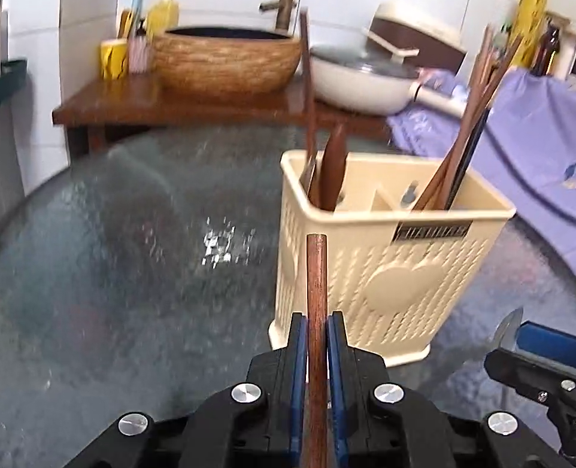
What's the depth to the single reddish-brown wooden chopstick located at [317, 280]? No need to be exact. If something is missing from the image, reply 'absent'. about 118 mm
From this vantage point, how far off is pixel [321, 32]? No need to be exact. about 1066 mm
